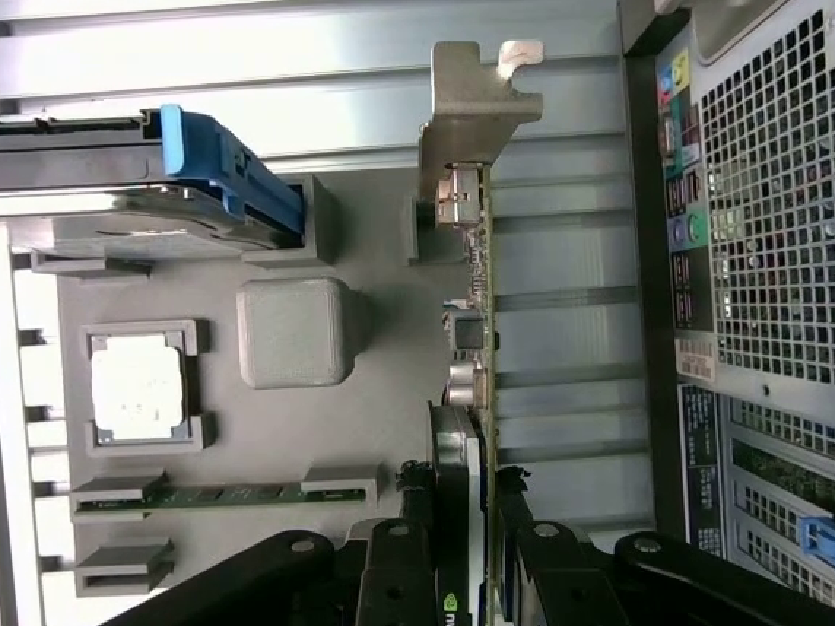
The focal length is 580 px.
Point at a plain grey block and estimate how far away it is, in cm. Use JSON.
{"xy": [299, 342], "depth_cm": 15.1}
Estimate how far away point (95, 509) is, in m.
0.265
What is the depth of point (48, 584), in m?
0.300
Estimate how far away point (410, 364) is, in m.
0.292
